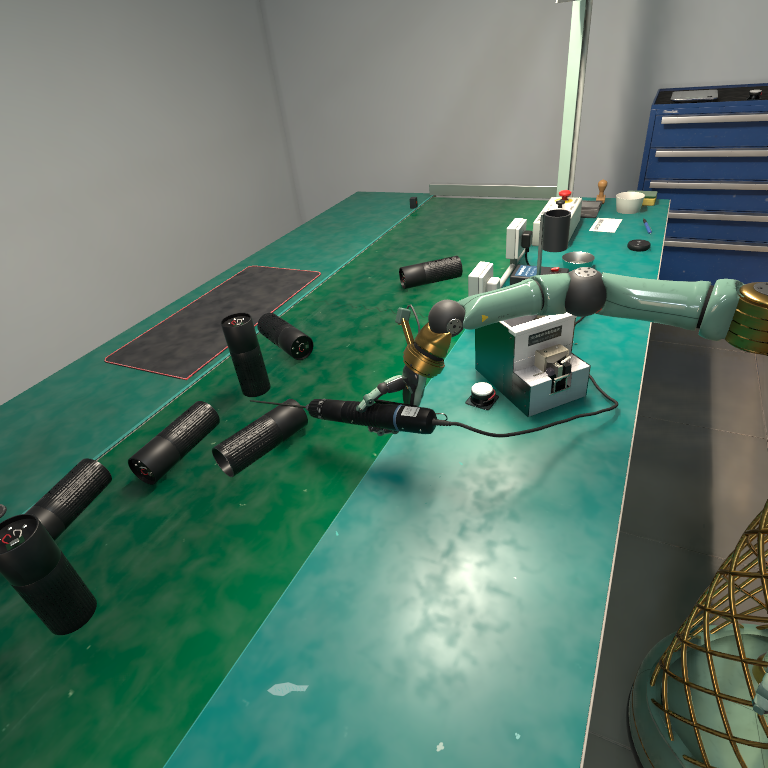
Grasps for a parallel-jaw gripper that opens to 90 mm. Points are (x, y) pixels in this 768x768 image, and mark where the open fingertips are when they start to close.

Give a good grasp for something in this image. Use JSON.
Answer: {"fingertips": [[220, 342], [260, 335]]}

